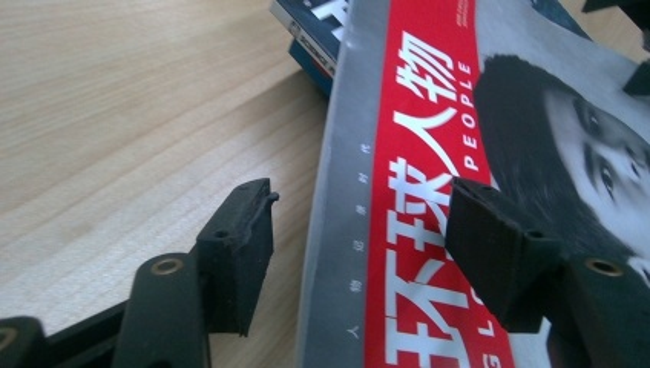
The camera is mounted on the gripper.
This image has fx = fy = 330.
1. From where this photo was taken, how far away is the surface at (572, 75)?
19.3 cm
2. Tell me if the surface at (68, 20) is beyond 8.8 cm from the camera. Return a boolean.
true
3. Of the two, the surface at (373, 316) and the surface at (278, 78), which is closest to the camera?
the surface at (373, 316)
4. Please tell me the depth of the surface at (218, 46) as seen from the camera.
17.2 cm
